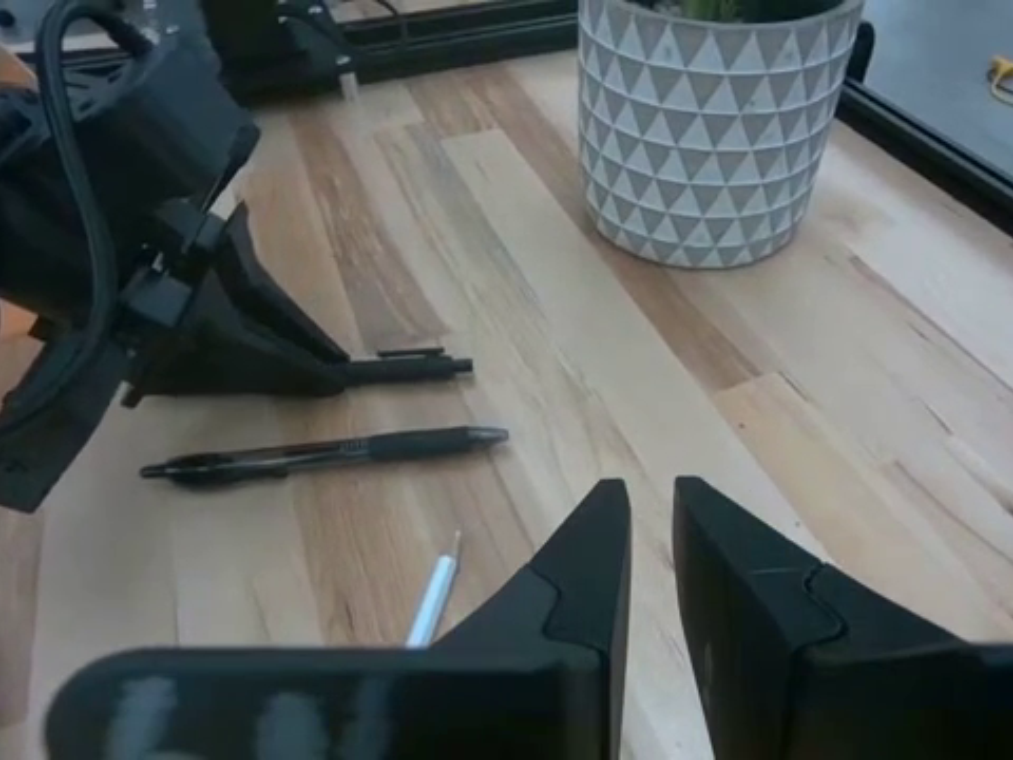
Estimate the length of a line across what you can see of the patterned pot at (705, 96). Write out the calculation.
Actual size ~ 12.1 cm
Edge pixels: (579, 134), (826, 134)
Size in the image = 826 - 579 = 247 px
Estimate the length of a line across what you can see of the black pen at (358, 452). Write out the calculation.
Actual size ~ 14.3 cm
Edge pixels: (142, 476), (508, 437)
Size in the image = sqrt((508 - 142)**2 + (476 - 437)**2) = 368 px
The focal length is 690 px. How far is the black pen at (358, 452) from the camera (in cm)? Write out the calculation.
Distance = focal length * actual size / size in the image = 690 * 14.3 / 368 = 26.8 cm
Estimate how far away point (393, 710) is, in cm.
3.5
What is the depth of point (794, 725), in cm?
6.1
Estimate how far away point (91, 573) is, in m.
0.244
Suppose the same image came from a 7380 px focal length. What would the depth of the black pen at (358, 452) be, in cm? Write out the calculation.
Distance = focal length * actual size / size in the image = 7380 * 14.3 / 368 = 286.8 cm
